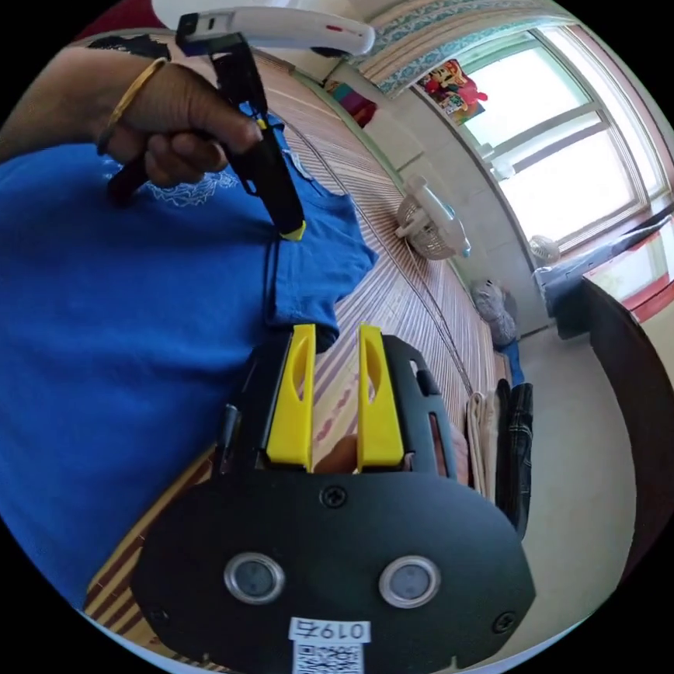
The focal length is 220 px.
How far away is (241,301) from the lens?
0.751 feet

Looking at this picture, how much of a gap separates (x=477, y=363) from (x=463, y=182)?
1484 millimetres

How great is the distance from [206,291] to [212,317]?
0.100 ft

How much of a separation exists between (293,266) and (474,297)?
1697 mm

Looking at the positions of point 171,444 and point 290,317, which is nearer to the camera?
point 171,444

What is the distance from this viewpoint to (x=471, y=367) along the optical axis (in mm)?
819

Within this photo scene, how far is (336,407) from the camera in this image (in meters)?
0.28

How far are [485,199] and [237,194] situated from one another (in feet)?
6.40

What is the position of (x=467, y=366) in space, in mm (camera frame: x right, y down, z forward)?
(519, 118, 774)

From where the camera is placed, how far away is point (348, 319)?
351 millimetres

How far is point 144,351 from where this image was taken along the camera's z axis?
0.15 metres

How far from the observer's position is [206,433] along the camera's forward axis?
0.545ft

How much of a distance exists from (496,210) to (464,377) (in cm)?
158.7

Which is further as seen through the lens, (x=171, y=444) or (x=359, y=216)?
(x=359, y=216)

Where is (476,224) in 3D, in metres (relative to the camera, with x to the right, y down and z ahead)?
(1.179, -0.941, 1.459)

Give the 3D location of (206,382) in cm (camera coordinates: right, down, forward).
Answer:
(-12.2, 4.3, 17.9)

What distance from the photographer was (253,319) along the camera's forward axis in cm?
23.3

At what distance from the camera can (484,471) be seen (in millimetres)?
420

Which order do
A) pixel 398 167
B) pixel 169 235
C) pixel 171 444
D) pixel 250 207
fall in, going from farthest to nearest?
pixel 398 167 → pixel 250 207 → pixel 169 235 → pixel 171 444

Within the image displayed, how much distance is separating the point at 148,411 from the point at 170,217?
21.2 centimetres

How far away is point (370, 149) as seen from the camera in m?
1.17

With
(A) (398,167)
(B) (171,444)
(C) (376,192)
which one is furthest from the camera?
(A) (398,167)

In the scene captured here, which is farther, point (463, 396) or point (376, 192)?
point (376, 192)
